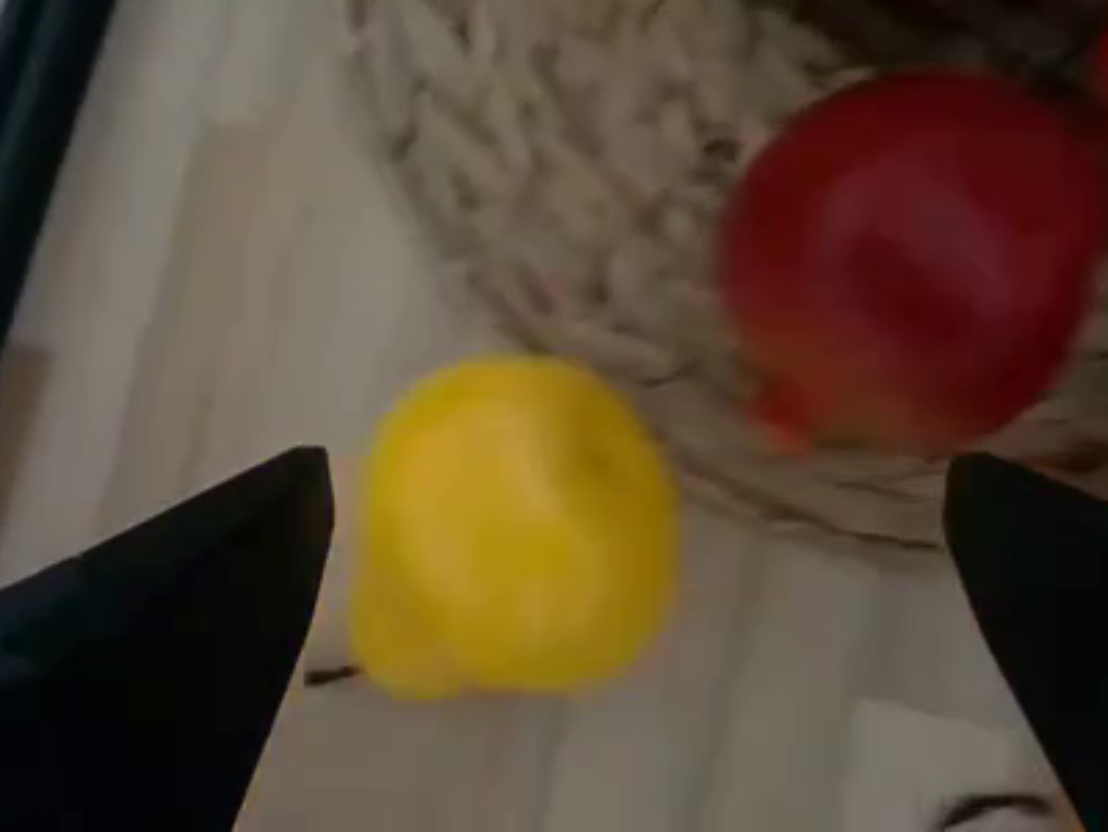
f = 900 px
**Question:** i wonder if the yellow lemon is wider than 200 millimetres
Return JSON.
**Answer:** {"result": false}

**Question:** What's the camera depth reading for the yellow lemon? (in millimeters) Return JSON.
**Answer:** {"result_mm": 175}

